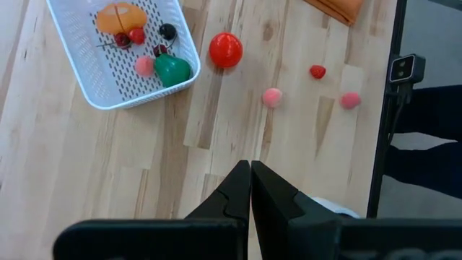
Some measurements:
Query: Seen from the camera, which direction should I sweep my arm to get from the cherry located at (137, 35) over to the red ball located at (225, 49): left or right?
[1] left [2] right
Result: [2]
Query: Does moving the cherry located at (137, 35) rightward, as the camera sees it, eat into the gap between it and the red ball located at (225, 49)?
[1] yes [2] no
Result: [1]
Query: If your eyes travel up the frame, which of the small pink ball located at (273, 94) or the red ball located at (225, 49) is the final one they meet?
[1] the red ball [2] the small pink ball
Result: [1]
